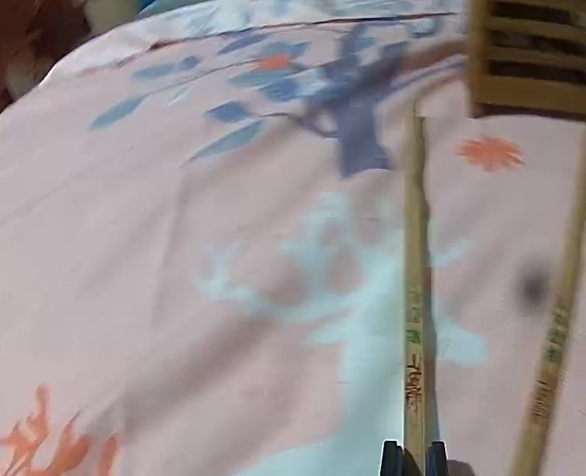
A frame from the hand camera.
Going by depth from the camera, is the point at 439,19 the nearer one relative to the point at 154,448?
No.

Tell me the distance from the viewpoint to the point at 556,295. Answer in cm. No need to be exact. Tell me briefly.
Estimated at 15 centimetres.

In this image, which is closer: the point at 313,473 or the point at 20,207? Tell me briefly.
The point at 313,473.

